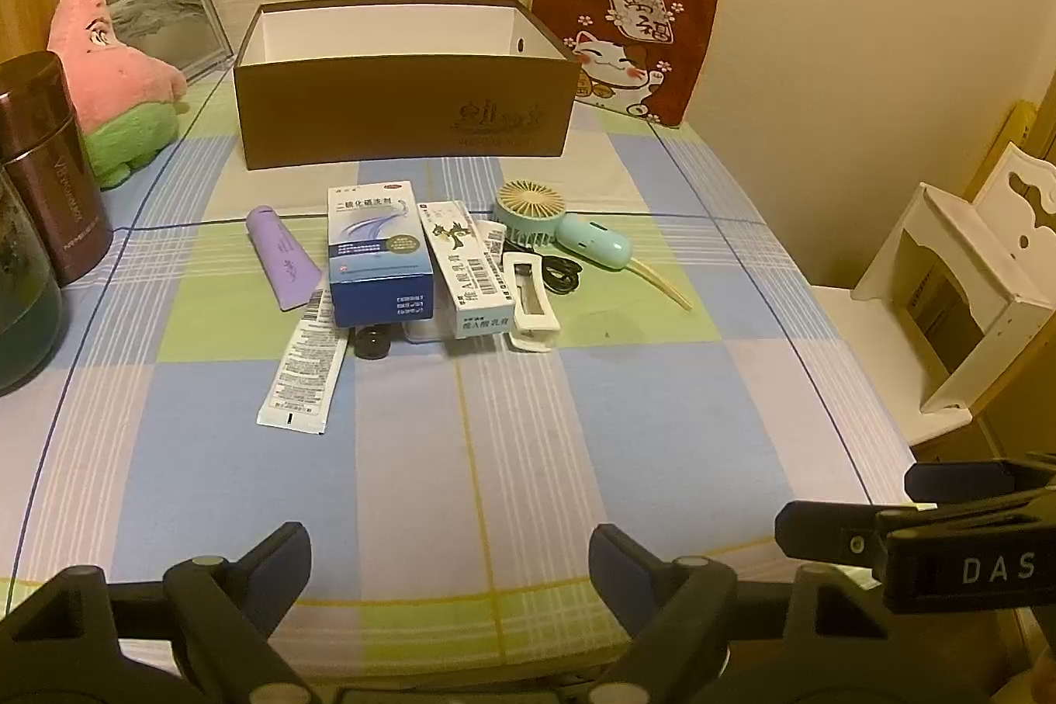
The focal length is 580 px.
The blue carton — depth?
352 millimetres.
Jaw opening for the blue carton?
64 millimetres.
